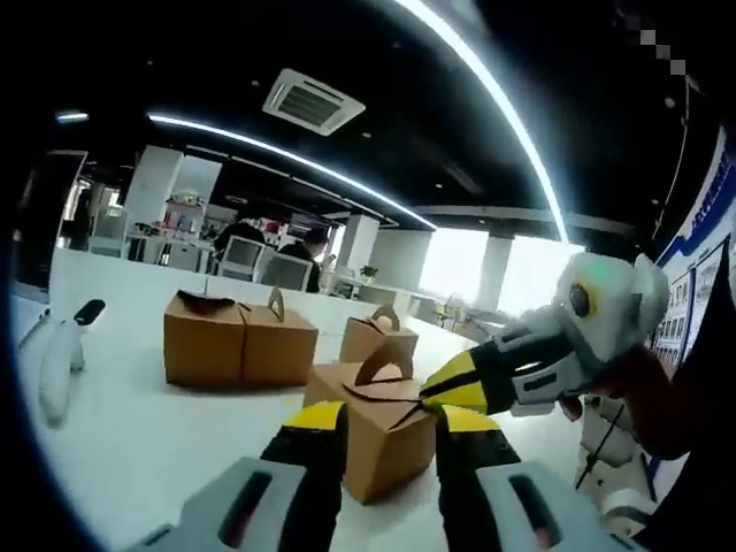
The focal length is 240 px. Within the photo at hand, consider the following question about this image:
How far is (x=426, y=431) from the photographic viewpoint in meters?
0.168

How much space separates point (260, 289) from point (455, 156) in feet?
9.525

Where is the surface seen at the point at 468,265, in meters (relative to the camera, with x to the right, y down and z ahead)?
(1.701, -0.654, 4.809)

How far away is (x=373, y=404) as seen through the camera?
0.158 m

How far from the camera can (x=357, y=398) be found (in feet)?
0.530

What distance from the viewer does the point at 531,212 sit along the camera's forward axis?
3313mm

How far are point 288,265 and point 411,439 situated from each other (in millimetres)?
2009

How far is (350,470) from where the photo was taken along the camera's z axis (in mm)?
148

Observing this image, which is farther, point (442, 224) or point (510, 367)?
point (442, 224)

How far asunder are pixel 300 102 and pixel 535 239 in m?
4.430

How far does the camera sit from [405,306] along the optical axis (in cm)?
455.0

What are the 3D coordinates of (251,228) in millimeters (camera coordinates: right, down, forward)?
(-1543, -781, 2385)

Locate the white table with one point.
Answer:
(150, 431)

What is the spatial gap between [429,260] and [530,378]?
536.5cm

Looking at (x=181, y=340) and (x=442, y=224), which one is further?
(x=442, y=224)

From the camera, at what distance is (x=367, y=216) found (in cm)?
589.2

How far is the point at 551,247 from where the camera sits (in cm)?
375.0

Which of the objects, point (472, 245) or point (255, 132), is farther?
point (472, 245)
